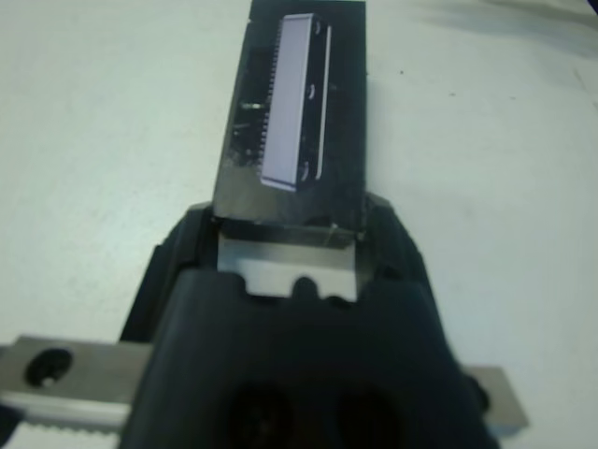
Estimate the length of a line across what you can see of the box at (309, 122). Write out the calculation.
Physical size: about 5.1 cm
Opposite edges: (228, 120), (364, 124)
Size in pixels = sqrt((364 - 228)^2 + (124 - 120)^2) = 136 px
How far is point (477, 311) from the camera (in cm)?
10.7
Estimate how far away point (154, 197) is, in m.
0.126
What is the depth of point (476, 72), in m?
0.164
